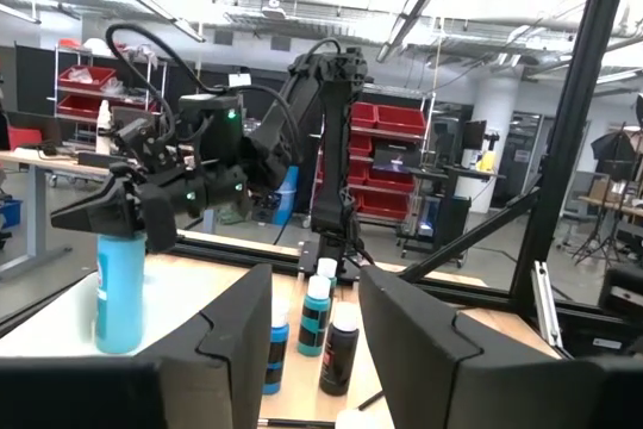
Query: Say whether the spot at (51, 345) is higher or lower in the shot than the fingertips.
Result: lower
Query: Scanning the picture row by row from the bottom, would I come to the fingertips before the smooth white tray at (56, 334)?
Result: no
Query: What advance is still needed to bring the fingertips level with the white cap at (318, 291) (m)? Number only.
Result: 0.32
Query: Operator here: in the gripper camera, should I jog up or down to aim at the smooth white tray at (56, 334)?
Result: down
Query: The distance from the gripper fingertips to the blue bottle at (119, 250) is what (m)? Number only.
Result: 0.35
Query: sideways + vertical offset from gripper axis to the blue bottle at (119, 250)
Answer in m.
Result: left by 0.18, down by 0.12
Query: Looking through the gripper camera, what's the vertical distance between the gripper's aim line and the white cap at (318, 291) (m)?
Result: down by 0.19
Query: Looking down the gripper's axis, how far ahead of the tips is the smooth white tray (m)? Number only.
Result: 0.22
